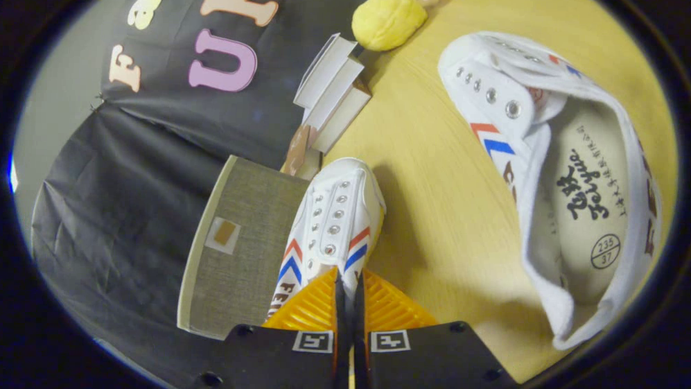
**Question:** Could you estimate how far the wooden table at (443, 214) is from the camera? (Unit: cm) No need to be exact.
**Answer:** Approx. 17 cm

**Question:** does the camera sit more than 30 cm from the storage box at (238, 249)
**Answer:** Nope

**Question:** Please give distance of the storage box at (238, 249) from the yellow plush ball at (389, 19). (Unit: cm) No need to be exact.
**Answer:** Approx. 45 cm

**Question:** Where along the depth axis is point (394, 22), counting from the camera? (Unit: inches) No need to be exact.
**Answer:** Approx. 11 in

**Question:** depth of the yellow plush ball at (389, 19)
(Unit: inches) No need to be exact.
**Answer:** Approx. 10 in

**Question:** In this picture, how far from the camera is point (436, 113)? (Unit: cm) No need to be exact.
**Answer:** Approx. 21 cm

